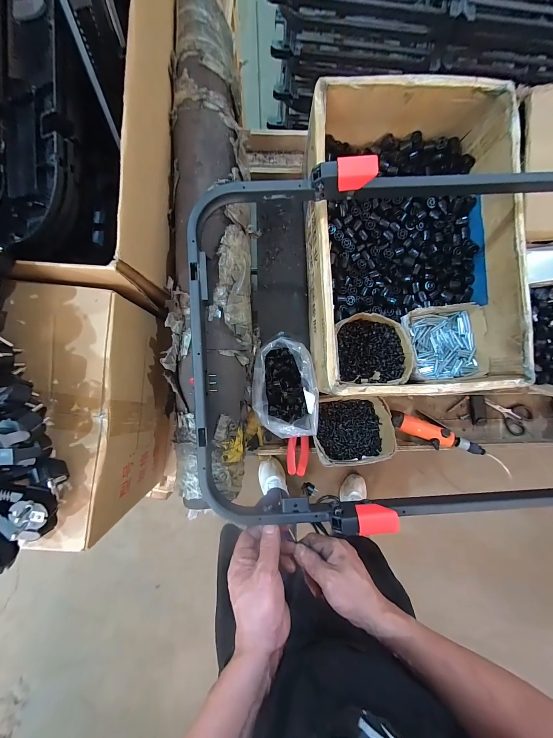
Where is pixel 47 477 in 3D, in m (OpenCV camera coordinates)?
(-0.271, 0.129, 0.337)

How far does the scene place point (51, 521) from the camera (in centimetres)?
33.9

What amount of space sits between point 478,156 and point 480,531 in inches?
68.10

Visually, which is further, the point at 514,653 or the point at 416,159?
the point at 514,653

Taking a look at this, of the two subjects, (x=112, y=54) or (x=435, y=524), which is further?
(x=435, y=524)

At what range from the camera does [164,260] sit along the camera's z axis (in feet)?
1.532

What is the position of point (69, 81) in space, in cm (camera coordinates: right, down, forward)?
(-24.6, -34.3, 33.9)

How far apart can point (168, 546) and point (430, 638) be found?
53.90 inches

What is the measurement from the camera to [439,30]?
87.7 centimetres

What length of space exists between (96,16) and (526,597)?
2.395 meters

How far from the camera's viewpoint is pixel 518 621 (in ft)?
4.766

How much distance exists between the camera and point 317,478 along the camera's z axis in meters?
1.339

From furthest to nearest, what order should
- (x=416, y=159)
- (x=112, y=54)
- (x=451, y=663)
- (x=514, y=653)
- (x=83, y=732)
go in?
(x=514, y=653) → (x=83, y=732) → (x=416, y=159) → (x=112, y=54) → (x=451, y=663)

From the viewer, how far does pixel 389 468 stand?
1496mm

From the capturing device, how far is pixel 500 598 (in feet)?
4.847

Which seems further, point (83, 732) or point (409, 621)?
point (83, 732)

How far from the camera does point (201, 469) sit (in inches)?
15.77

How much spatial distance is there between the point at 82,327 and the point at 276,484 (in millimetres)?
1052

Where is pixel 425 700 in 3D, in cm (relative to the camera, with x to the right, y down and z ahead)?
(16.7, 37.0, 31.8)

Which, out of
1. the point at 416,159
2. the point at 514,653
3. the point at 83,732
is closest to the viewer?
the point at 416,159

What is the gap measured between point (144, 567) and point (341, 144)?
1.789 m

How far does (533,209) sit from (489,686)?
2.518 ft

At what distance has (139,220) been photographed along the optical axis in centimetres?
39.1
